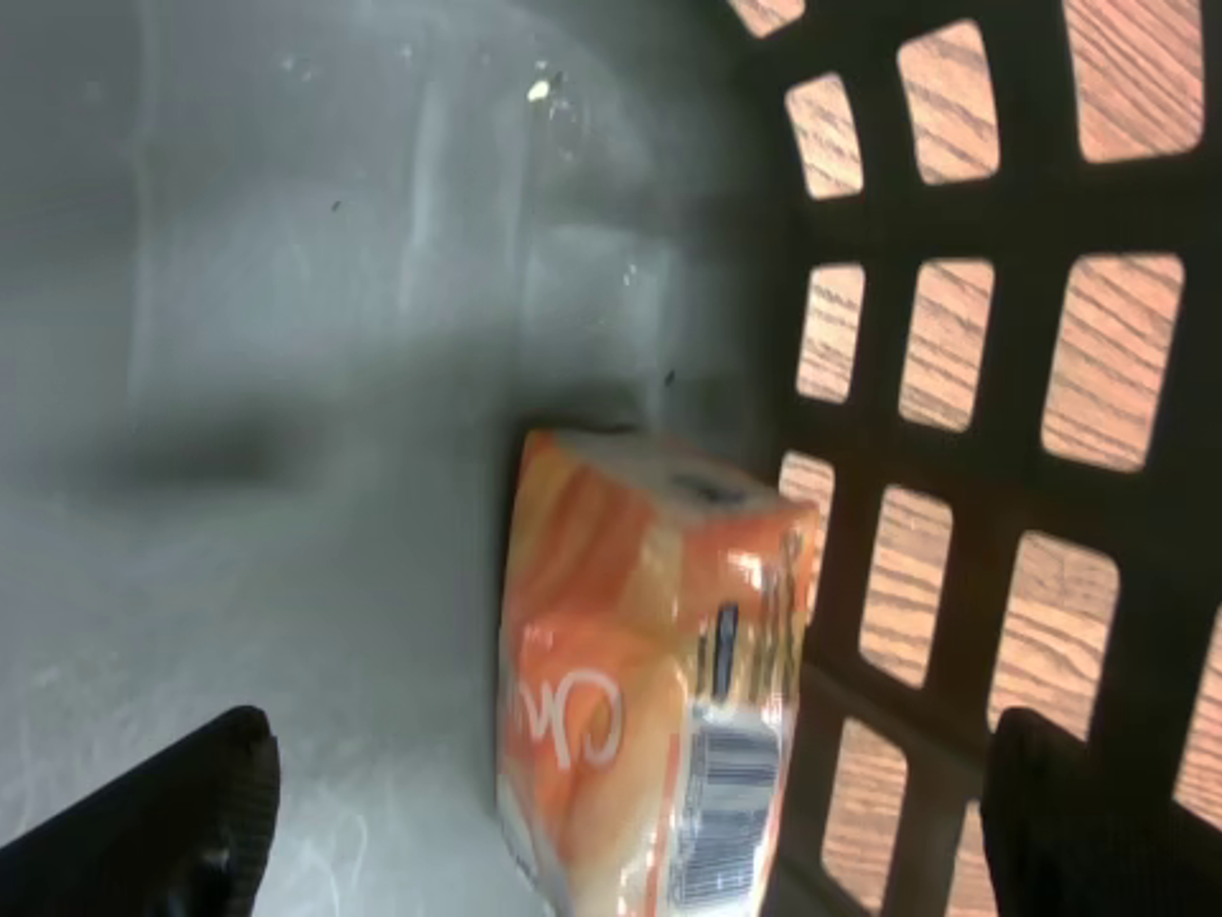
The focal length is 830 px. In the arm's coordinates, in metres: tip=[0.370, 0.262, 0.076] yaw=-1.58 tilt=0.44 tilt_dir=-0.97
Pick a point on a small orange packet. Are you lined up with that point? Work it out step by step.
Small orange packet: at (658, 584)
Going straight down, the gripper lands at: (585, 714)
Offset right in the picture ≈ 0.008 m
Offset up in the picture ≈ 0.018 m
Picture right, in the arm's axes = (cos(yaw), sin(yaw)) = (cos(-1.58), sin(-1.58)) = (-0.009, -1.000)
Picture up, in the arm's axes = (-sin(yaw), cos(yaw)) = (1.000, -0.009)
Move = offset right * picture right + offset up * picture up = 0.008 * (-0.009, -1.000) + 0.018 * (1.000, -0.009) = (0.018, -0.008) m
New position = tip + move = (0.370, 0.262) + (0.018, -0.008) = (0.388, 0.254) m
Length of the move = sqrt(0.018^2 + (-0.008)^2) = 0.01970 m
Lined up (within 0.02 m)? 0.01970 < 0.02, so yes
